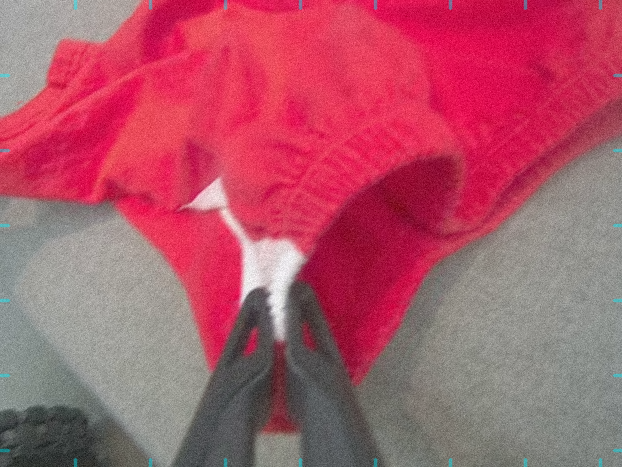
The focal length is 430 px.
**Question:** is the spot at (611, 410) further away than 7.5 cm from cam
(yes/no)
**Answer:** Yes.

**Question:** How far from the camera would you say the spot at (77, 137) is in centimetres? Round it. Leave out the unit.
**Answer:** 20

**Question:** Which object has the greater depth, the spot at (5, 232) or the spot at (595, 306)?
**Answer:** spot at (5, 232)

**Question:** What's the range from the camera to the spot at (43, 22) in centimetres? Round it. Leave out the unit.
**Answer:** 30

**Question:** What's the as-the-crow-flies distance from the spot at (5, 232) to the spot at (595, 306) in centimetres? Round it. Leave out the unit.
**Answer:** 30

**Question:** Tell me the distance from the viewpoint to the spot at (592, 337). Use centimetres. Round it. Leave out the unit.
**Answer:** 13

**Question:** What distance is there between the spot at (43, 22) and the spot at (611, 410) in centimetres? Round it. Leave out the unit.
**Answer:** 39

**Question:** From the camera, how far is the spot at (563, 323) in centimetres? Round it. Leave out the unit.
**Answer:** 14

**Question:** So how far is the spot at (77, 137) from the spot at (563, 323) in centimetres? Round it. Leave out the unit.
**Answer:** 21

